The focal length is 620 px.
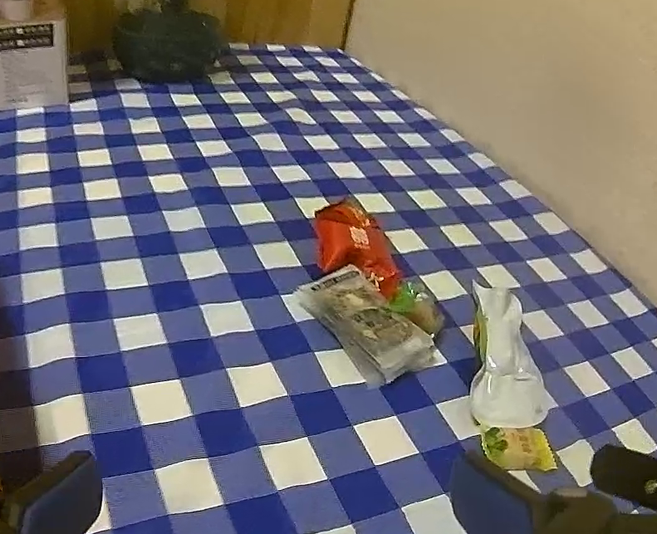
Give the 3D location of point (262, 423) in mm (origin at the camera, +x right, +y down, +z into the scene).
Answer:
(-35, 82, 319)

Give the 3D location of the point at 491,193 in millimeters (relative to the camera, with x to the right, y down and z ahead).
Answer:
(159, -73, 587)

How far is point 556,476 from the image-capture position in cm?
32.3

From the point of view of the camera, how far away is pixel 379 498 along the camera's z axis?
0.29 m

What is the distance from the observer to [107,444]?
28.7 centimetres

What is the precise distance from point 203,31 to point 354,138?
209 mm

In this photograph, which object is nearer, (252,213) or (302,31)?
(252,213)

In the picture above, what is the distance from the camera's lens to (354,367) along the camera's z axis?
1.200 feet

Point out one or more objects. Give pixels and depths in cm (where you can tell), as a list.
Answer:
- red packet (353,237): 42.8 cm
- white crinkled pouch (502,357): 36.7 cm
- glass jar (172,8)
- white carton (0,17): 49.5 cm

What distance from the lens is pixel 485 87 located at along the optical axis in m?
0.65

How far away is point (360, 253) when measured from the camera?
0.42 meters

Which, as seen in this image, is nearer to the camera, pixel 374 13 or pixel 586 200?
pixel 586 200

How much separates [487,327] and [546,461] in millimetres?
97

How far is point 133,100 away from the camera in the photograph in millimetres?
607

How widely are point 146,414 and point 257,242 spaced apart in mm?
177

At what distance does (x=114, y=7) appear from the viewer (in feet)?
2.05

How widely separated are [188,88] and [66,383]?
42.8 centimetres

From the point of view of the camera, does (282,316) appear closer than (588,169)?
Yes
